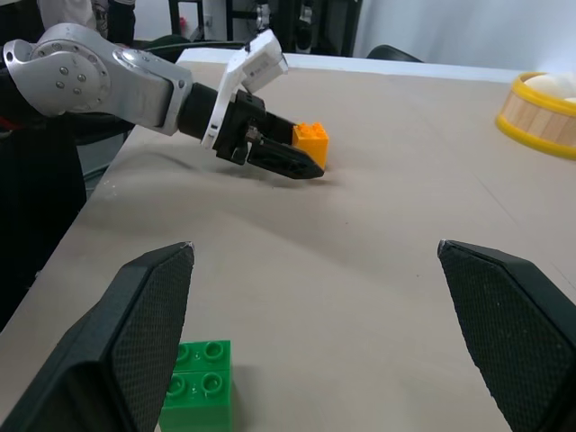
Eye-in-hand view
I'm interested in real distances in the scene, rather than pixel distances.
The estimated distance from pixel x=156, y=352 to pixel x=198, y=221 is two hundred twenty-two millimetres.
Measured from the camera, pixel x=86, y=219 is two hundred eighty millimetres away.
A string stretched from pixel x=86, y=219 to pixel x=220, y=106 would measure one hundred forty-one millimetres.
